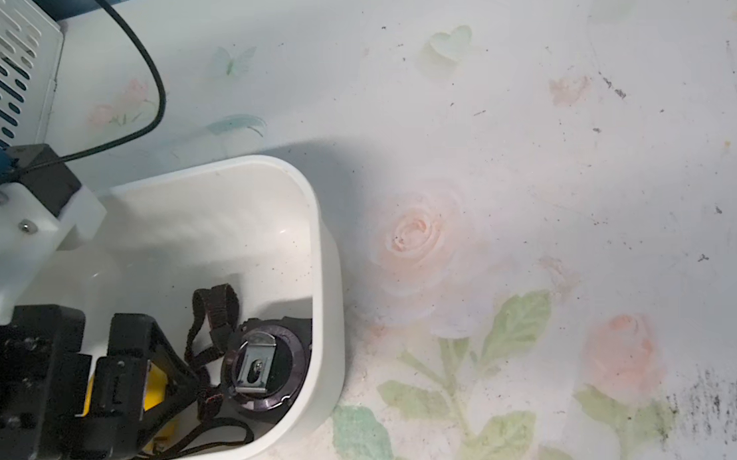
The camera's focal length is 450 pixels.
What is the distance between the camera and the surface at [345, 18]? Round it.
About 17 inches from the camera.
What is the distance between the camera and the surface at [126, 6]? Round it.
About 20 inches from the camera.
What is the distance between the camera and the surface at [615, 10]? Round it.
About 13 inches from the camera.
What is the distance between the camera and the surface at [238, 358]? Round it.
About 11 inches from the camera.
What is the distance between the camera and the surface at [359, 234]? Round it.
About 13 inches from the camera.
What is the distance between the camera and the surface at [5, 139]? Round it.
About 17 inches from the camera.
